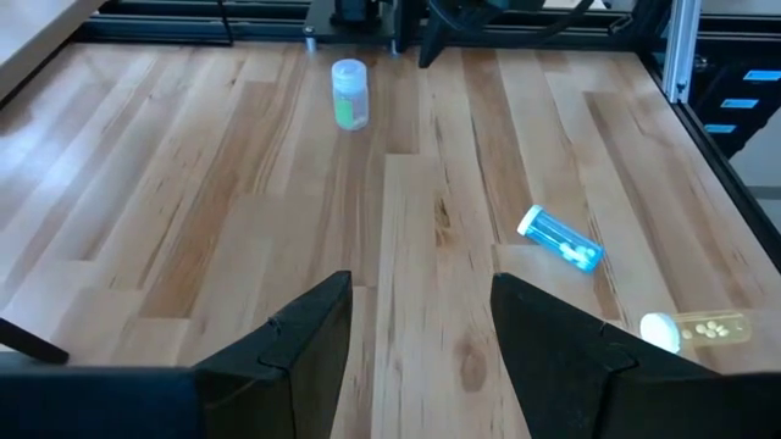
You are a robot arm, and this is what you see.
<question>To tow the cap @ (660, 333) closer to the centre of the photo, which side of it should the rope be tied to, right or left?</question>
<answer>left</answer>
<question>To wedge a folded napkin into the gap between the blue bottle @ (541, 227) and the cap @ (660, 333), which side of the blue bottle @ (541, 227) should it go against, from the camera's view: left or right?</question>
<answer>right</answer>
<question>Which half of the frame is the better place to drop a tool that must not touch the blue bottle @ (541, 227), right or left?</question>
<answer>left</answer>
<question>If the items were numbered upward starting from the bottom of the picture, which of the blue bottle @ (541, 227) or the cap @ (660, 333) gets the smaller number?</question>
<answer>the cap</answer>
